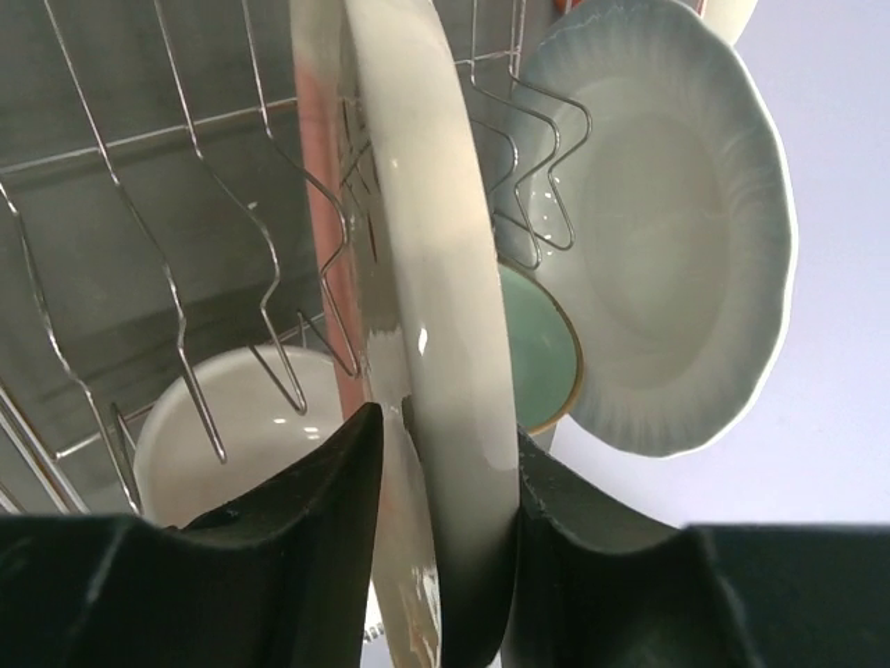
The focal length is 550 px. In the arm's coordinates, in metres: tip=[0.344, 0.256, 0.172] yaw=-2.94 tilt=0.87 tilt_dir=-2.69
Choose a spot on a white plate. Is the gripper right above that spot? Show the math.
White plate: at (672, 285)
Where the gripper would land: (157, 230)
Offset right in the image ≈ 0.151 m
Offset up in the image ≈ -0.028 m
Image right, in the arm's axes = (cos(yaw), sin(yaw)) = (cos(-2.94), sin(-2.94)) = (-0.980, -0.200)
Image up, in the arm's axes = (-sin(yaw), cos(yaw)) = (0.200, -0.980)
Move = offset right · image right + offset up · image up = 0.151 · (-0.980, -0.200) + (-0.028) · (0.200, -0.980) = (-0.154, -0.003) m
New position = tip + move = (0.344, 0.256) + (-0.154, -0.003) = (0.190, 0.253) m
Length of the move = √((-0.154)² + (-0.003)²) = 0.154 m
Lined up (within 0.02 m)? 0.154 ≥ 0.02, so no
